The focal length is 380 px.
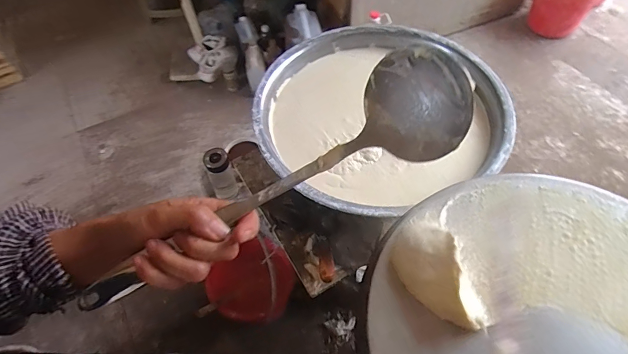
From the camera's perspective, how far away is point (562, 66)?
5.910 ft

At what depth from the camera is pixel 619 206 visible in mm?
459

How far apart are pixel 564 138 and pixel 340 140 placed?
1.237m

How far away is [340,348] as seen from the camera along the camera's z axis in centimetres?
116.1

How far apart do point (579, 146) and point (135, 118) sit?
1857 millimetres

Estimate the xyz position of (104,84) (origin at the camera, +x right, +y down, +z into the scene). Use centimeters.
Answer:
(-94.9, -41.8, 170.6)

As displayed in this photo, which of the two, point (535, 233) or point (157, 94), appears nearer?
point (535, 233)

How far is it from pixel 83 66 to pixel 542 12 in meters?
2.223

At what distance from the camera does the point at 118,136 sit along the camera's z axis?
157.4cm

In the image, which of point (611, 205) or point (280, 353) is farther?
point (280, 353)

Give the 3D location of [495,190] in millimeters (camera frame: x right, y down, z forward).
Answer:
(236, 18, 489)

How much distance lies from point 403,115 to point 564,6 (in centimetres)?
195.8

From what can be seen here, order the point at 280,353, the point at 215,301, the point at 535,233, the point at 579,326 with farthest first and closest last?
1. the point at 280,353
2. the point at 215,301
3. the point at 535,233
4. the point at 579,326

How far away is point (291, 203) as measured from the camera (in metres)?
0.853

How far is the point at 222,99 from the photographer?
1721 mm

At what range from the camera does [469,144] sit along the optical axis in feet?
2.623

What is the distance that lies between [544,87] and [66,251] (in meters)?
1.951

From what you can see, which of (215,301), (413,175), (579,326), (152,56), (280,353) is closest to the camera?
(579,326)

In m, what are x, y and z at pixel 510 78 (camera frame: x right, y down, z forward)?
(0.931, -0.466, 1.780)

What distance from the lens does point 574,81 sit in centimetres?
173.6

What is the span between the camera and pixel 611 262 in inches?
16.49

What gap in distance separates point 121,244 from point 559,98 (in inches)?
75.09

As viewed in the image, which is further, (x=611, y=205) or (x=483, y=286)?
(x=611, y=205)
